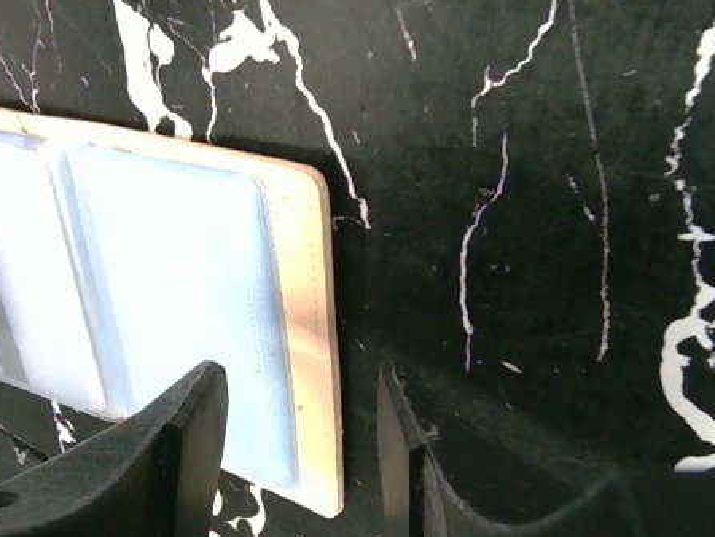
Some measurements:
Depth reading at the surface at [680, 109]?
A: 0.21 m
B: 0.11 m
B
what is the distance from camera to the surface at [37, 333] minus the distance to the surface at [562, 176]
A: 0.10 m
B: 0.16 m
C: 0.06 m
A
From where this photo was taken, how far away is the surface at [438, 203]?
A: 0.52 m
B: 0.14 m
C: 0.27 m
B
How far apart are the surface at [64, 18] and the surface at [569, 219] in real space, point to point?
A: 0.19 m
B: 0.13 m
B
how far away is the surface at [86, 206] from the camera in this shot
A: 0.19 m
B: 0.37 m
A
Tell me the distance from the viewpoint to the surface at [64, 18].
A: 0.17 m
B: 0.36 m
A
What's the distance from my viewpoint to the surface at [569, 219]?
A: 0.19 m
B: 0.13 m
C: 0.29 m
B
